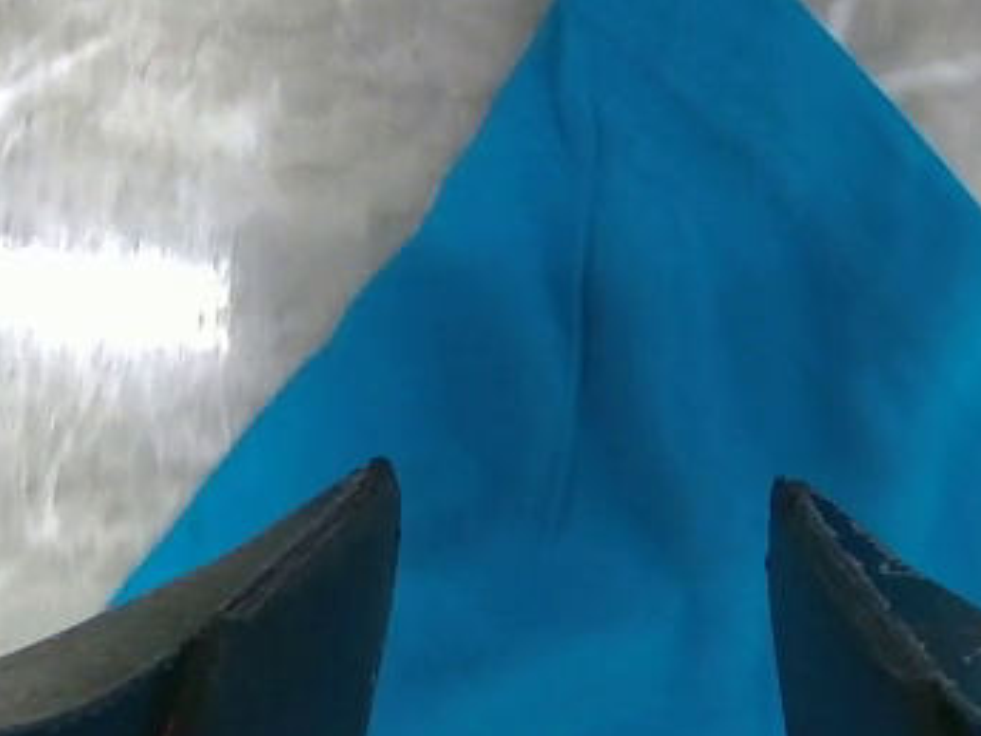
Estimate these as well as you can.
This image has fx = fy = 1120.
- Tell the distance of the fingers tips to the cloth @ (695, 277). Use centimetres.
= 4.2
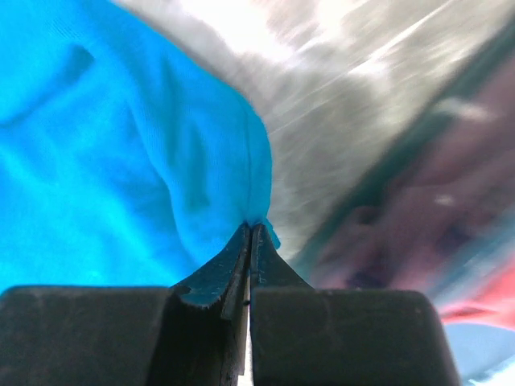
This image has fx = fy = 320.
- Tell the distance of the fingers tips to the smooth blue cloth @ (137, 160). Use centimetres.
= 6.0
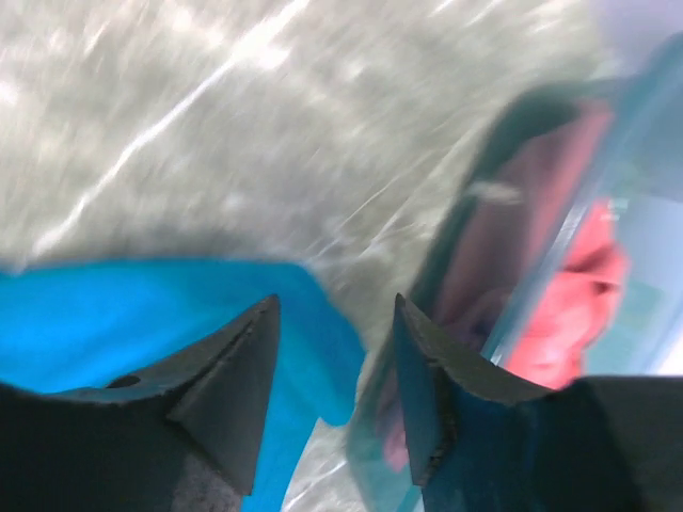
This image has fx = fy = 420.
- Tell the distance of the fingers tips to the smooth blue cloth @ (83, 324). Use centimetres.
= 9.8
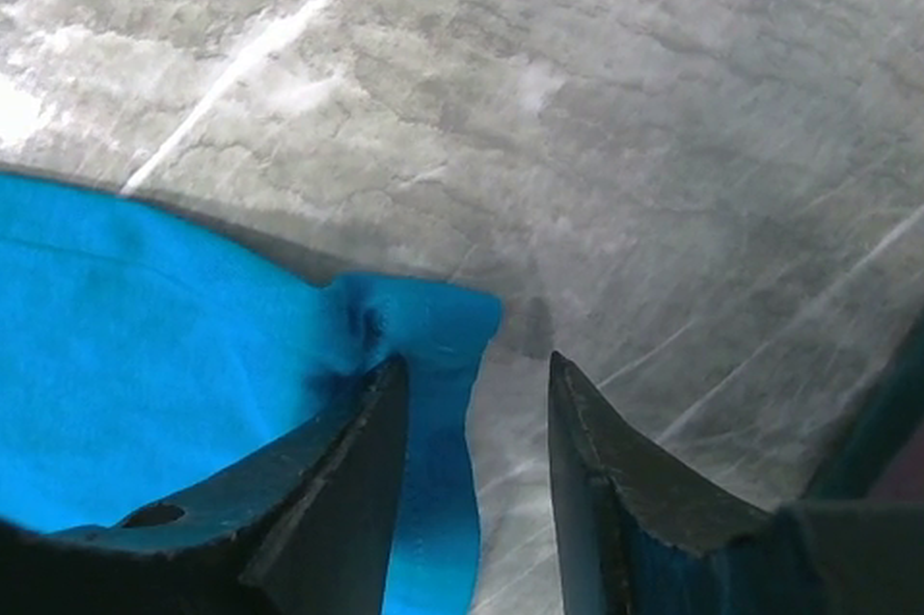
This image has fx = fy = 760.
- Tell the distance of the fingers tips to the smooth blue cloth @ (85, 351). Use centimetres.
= 7.2
